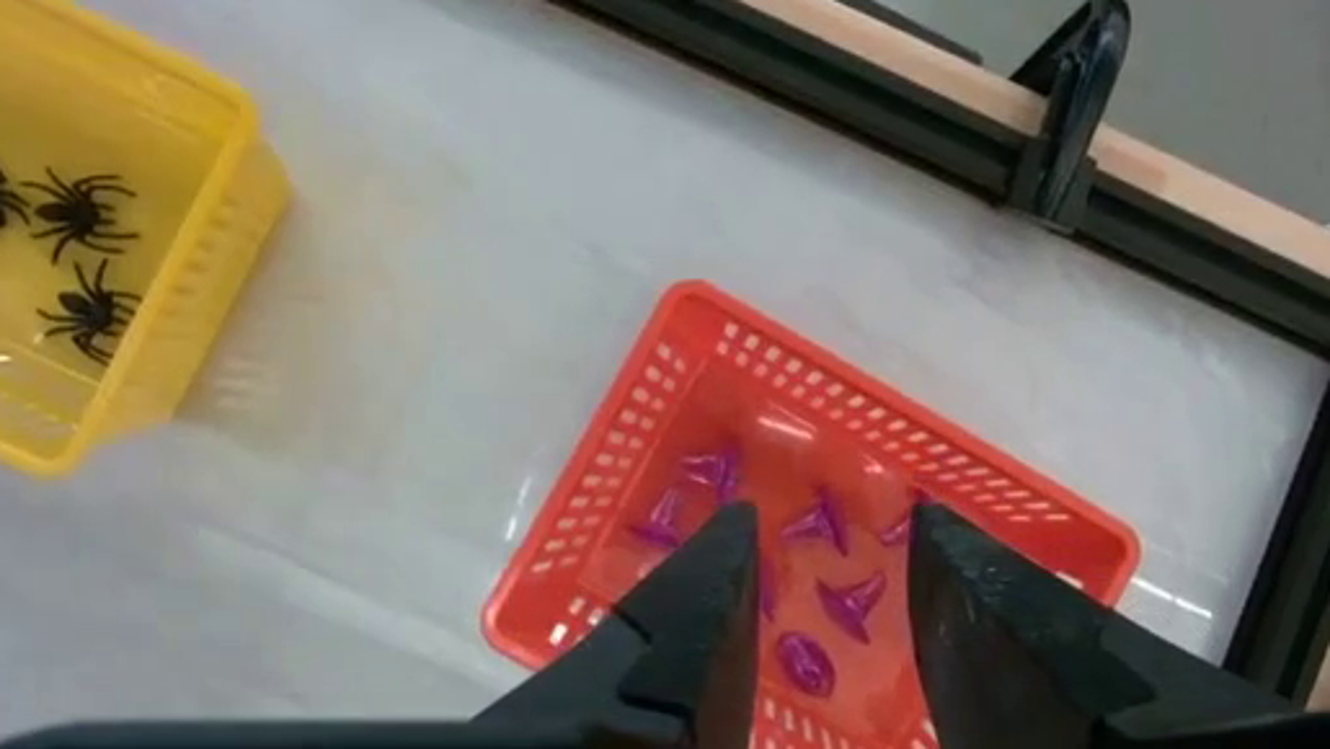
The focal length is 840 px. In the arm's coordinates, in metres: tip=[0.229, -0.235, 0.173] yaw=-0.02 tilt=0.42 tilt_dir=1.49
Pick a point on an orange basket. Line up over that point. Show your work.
Orange basket: at (729, 388)
Spot straight below the gripper: (789, 495)
Error right in the picture ~ -0.020 m
Error up in the picture ~ 0.036 m
Picture right, in the arm's axes = (cos(yaw), sin(yaw)) = (cos(-0.02), sin(-0.02)) = (1.000, -0.020)
Picture up, in the arm's axes = (-sin(yaw), cos(yaw)) = (0.020, 1.000)
Move = error right * picture right + error up * picture up = -0.020 * (1.000, -0.020) + 0.036 * (0.020, 1.000) = (-0.019, 0.036) m
Goal = tip + move = (0.229, -0.235) + (-0.019, 0.036) = (0.210, -0.199) m
Length of the move = sqrt((-0.019)**2 + 0.036**2) = 0.041 m
Lined up before moving (within 0.02 m)? 0.041 >= 0.02, so no
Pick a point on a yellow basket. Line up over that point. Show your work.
Yellow basket: at (86, 104)
Spot straight below the gripper: (789, 495)
Error right in the picture ~ -0.224 m
Error up in the picture ~ 0.123 m
Picture right, in the arm's axes = (cos(yaw), sin(yaw)) = (cos(-0.02), sin(-0.02)) = (1.000, -0.020)
Picture up, in the arm's axes = (-sin(yaw), cos(yaw)) = (0.020, 1.000)
Move = error right * picture right + error up * picture up = -0.224 * (1.000, -0.020) + 0.123 * (0.020, 1.000) = (-0.222, 0.127) m
Goal = tip + move = (0.229, -0.235) + (-0.222, 0.127) = (0.007, -0.108) m
Length of the move = sqrt((-0.222)**2 + 0.127**2) = 0.256 m
Lined up before moving (within 0.02 m)? 0.256 >= 0.02, so no
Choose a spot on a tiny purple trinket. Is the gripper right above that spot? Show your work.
Tiny purple trinket: at (804, 657)
Spot straight below the gripper: (789, 495)
Error right in the picture ~ 0.006 m
Error up in the picture ~ -0.054 m
Picture right, in the arm's axes = (cos(yaw), sin(yaw)) = (cos(-0.02), sin(-0.02)) = (1.000, -0.020)
Picture up, in the arm's axes = (-sin(yaw), cos(yaw)) = (0.020, 1.000)
Move = error right * picture right + error up * picture up = 0.006 * (1.000, -0.020) + (-0.054) * (0.020, 1.000) = (0.005, -0.054) m
Goal = tip + move = (0.229, -0.235) + (0.005, -0.054) = (0.234, -0.289) m
Length of the move = sqrt(0.005**2 + (-0.054)**2) = 0.054 m
Lined up (within 0.02 m)? 0.054 >= 0.02, so no
